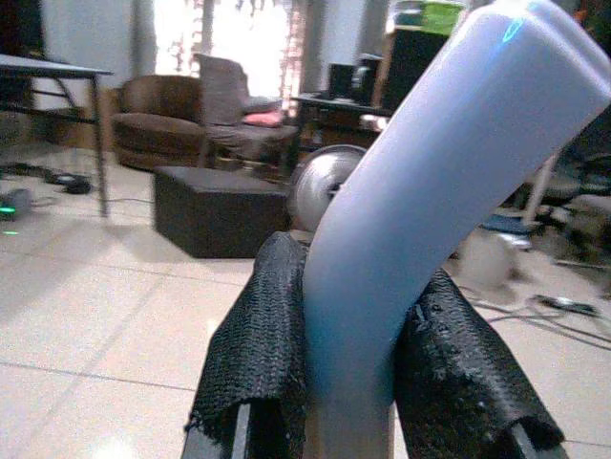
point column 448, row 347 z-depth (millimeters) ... 61
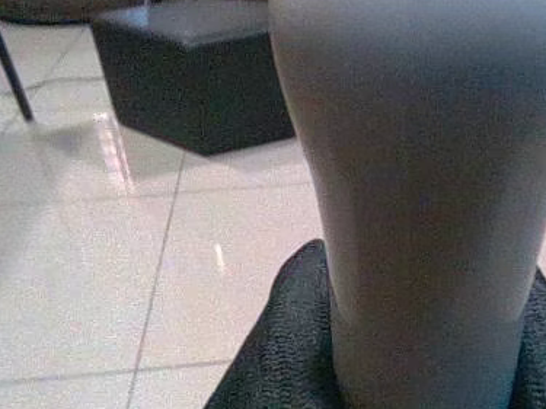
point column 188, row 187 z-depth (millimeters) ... 1339
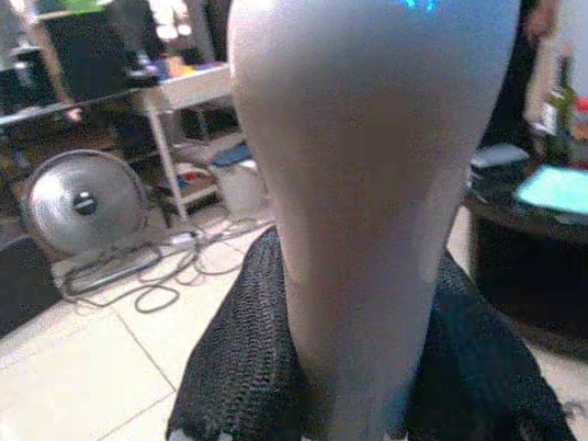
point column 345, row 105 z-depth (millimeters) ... 63
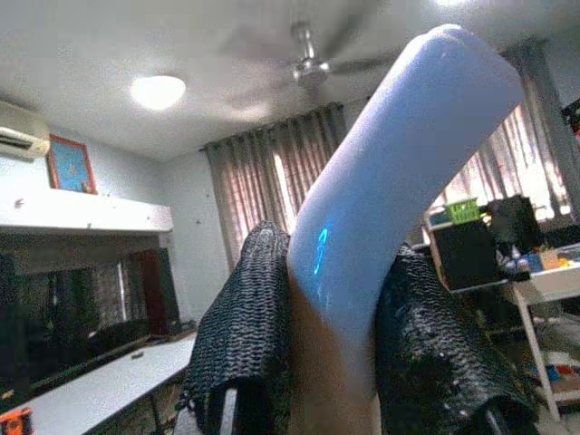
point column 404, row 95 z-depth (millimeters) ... 68
